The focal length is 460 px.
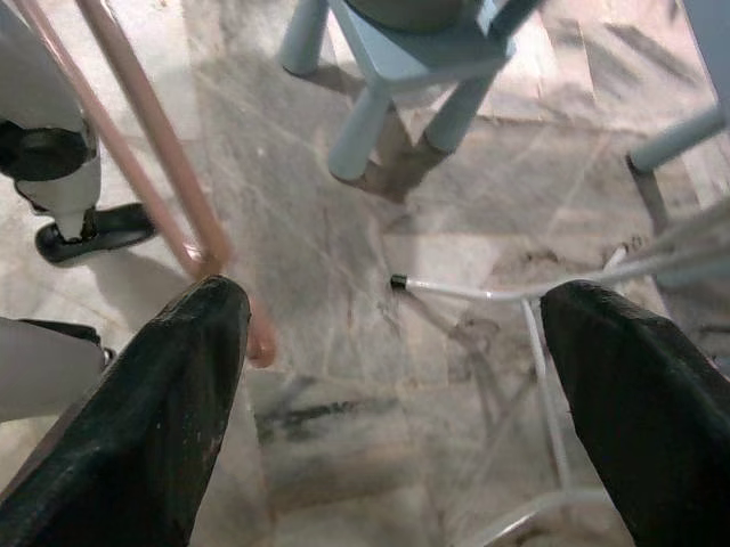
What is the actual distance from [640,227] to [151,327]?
126.7 cm

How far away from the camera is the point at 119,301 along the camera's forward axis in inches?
30.12

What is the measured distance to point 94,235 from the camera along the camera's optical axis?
2.442ft

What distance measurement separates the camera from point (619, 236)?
1.092 metres

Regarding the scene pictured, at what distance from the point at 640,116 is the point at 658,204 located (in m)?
0.254

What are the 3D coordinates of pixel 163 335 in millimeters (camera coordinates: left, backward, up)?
(30, -69, -10)

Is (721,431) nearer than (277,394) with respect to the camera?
Yes

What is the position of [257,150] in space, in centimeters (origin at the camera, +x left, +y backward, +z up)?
(21.0, -90.3, 23.3)

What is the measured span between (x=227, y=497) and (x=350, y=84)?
837mm

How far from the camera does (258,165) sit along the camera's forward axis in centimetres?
89.5

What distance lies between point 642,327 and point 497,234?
97.0 centimetres

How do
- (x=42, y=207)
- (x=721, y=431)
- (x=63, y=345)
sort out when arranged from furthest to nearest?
1. (x=42, y=207)
2. (x=63, y=345)
3. (x=721, y=431)

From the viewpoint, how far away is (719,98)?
215mm

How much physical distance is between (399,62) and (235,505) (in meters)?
0.757

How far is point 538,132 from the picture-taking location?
3.634 feet

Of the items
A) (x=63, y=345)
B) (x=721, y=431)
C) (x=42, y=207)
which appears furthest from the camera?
(x=42, y=207)

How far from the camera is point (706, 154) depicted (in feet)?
4.107

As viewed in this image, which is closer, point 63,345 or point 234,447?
point 63,345

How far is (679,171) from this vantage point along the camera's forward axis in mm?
1205

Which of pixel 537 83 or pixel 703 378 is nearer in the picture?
pixel 703 378

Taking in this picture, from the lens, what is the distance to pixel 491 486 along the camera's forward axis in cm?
85.4

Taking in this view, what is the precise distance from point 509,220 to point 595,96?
1.583 ft

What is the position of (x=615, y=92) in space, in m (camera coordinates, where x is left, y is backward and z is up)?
(-0.673, -1.223, 0.473)
